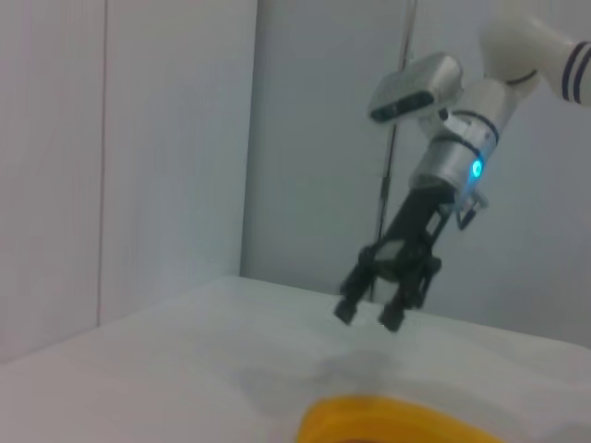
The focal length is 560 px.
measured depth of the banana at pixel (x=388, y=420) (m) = 0.47
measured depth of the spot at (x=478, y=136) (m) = 0.52
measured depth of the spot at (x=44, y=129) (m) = 0.56
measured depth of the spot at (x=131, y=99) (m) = 0.67
